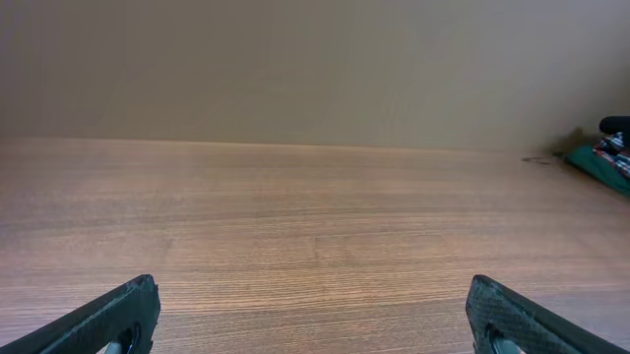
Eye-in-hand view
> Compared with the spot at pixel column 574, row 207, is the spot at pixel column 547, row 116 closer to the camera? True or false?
False
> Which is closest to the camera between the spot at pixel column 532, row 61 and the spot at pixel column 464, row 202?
The spot at pixel column 464, row 202
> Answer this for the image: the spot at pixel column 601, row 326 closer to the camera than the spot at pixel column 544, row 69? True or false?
True
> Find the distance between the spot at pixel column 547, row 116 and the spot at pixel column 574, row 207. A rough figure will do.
About 26 cm
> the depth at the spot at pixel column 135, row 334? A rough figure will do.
About 8 cm
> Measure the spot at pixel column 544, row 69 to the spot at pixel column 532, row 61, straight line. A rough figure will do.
About 4 cm
